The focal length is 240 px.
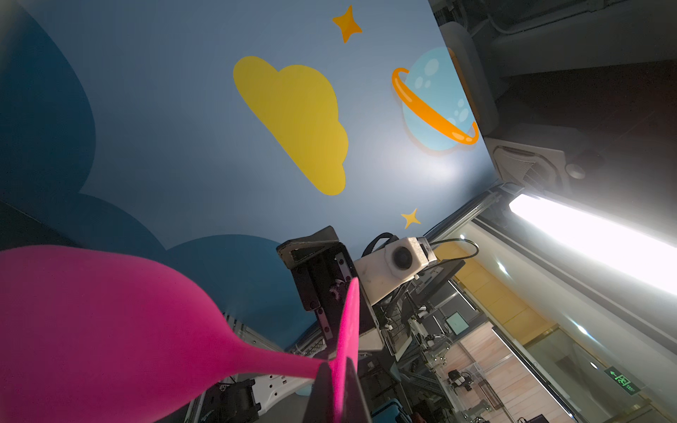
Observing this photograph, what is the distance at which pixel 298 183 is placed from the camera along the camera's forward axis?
63.1 centimetres

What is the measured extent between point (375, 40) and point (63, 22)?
0.577 meters

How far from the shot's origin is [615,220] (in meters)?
0.469

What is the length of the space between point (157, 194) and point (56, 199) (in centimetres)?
20.9

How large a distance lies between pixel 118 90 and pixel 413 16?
62.6cm

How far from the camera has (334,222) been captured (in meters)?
0.705

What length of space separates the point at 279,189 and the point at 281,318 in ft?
1.450

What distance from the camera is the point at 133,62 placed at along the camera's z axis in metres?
0.464

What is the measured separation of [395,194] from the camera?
69.5 cm

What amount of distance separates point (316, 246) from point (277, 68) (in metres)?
0.437

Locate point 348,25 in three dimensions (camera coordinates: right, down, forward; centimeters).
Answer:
(3.1, -40.9, 49.6)

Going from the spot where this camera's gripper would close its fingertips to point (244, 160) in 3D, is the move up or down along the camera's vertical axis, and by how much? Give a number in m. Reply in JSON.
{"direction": "up", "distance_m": 0.221}

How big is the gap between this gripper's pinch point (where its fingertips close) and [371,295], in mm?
169

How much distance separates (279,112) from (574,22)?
7.118ft

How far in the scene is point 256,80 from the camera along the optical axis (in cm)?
51.1

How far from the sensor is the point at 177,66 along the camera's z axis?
1.568ft

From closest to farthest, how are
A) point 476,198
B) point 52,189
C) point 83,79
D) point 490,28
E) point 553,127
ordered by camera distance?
point 83,79, point 52,189, point 476,198, point 553,127, point 490,28

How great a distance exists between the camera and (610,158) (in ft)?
5.468

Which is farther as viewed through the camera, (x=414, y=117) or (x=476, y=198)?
(x=476, y=198)

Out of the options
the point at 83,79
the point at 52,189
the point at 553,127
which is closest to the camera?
the point at 83,79

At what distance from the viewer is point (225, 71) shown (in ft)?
1.622

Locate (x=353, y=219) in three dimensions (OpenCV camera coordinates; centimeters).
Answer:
(6.1, -4.1, 71.0)

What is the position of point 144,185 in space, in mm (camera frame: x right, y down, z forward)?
(-449, -112, 566)

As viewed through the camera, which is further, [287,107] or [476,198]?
[476,198]

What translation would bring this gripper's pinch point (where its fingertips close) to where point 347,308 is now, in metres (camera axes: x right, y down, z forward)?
(0.007, -0.022, 0.005)

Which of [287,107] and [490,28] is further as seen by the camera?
[490,28]

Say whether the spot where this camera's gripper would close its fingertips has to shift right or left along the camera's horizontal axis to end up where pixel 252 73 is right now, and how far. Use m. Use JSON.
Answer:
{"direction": "left", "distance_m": 0.171}
